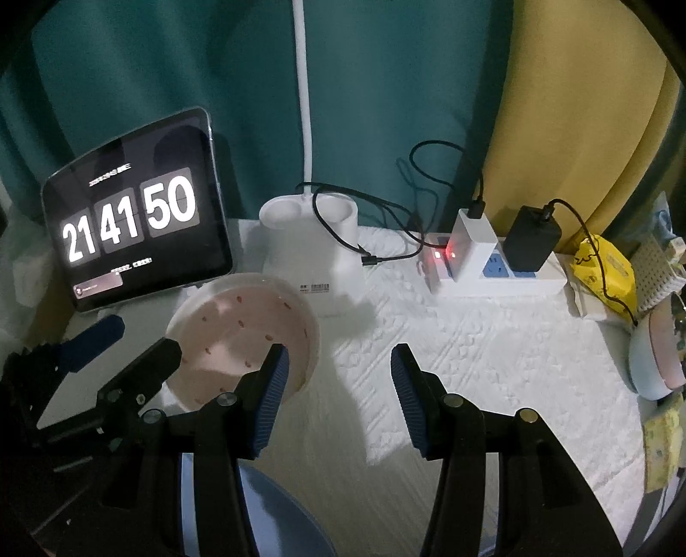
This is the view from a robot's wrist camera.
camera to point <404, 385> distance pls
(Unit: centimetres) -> 9.6 cm
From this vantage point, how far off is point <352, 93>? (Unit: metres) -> 0.180 m
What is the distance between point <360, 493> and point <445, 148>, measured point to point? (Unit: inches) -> 12.8 in
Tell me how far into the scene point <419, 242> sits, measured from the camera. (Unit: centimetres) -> 27.1 cm
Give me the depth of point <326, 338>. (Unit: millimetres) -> 234 mm
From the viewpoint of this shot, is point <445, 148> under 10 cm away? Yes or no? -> No
